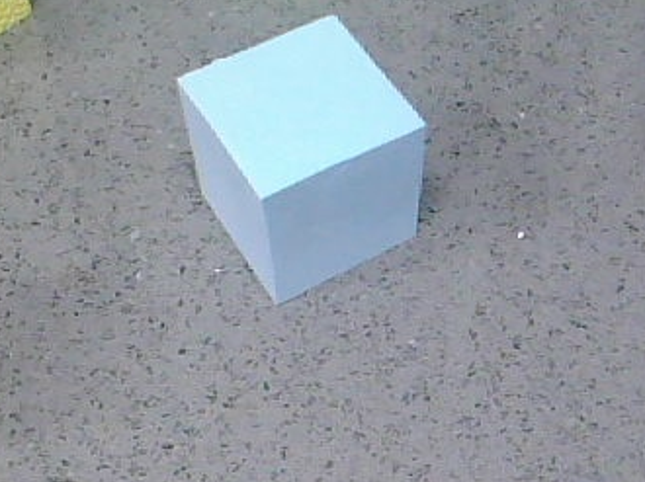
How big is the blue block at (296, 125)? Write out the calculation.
Physical size ≈ 8.1 cm
Endpoints: (256, 46), (364, 258)
Size in the image = √((364 - 256)² + (258 - 46)²) = 238 px
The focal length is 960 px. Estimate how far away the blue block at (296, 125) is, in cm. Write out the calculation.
Distance = focal length × physical size / size in the image = 960 × 8.1 / 238 = 32.7 cm
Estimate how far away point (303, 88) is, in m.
0.31
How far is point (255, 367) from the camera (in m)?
0.33
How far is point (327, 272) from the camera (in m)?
0.34
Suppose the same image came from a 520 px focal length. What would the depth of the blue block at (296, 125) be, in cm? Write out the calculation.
Distance = focal length × physical size / size in the image = 520 × 8.1 / 238 = 17.7 cm
